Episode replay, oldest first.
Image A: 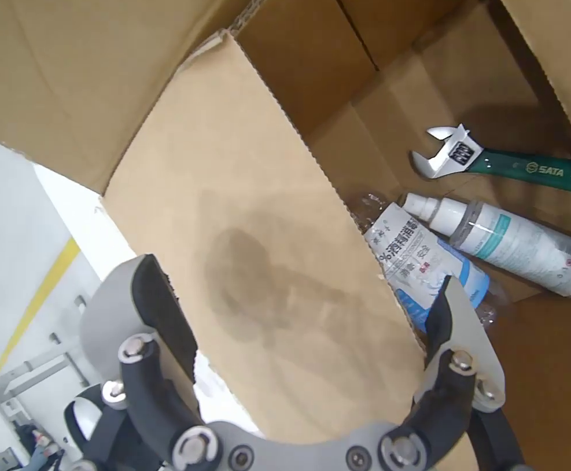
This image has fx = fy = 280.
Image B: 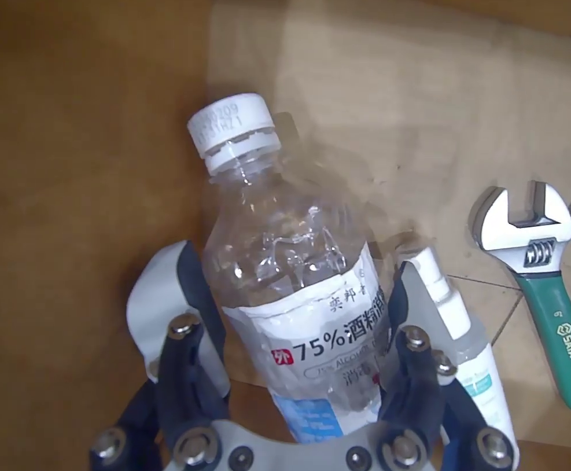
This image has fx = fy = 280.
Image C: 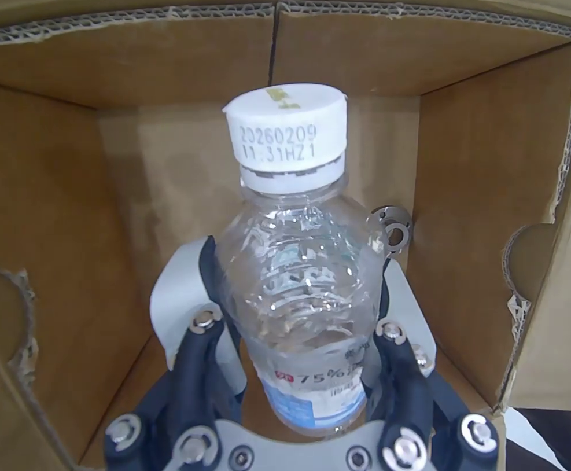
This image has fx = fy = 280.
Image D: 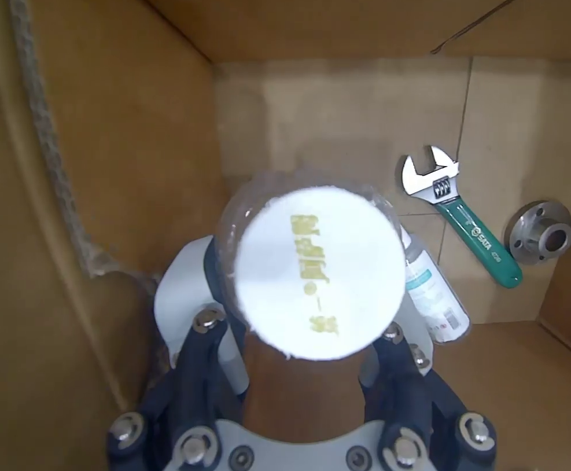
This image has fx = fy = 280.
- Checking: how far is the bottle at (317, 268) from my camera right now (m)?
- It's roughly 0.069 meters from the lens.
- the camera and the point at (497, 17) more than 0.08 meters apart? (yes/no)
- yes
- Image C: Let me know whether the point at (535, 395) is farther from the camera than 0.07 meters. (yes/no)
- yes
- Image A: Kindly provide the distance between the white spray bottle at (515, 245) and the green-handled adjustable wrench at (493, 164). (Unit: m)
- 0.067 meters or so.
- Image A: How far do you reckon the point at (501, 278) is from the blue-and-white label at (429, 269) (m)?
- Somewhere around 0.083 meters.
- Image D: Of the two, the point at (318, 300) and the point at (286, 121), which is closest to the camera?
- Pretty sure it's the point at (318, 300).
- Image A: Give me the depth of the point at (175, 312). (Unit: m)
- It's about 0.108 meters away.
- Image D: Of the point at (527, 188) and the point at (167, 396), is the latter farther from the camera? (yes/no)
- no
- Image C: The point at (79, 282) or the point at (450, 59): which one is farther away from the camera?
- It would be the point at (79, 282).
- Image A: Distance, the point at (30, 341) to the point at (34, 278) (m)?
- Roughly 0.738 meters in a straight line.
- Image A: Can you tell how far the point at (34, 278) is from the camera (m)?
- Roughly 1.982 meters.
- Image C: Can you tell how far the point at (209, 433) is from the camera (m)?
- The camera is 0.058 meters from the point at (209, 433).
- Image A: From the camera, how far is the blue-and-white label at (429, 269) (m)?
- It's roughly 0.188 meters from the lens.
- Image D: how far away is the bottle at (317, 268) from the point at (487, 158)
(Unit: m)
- Around 0.218 meters, point to point.
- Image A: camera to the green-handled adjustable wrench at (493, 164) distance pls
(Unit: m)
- Around 0.204 meters.
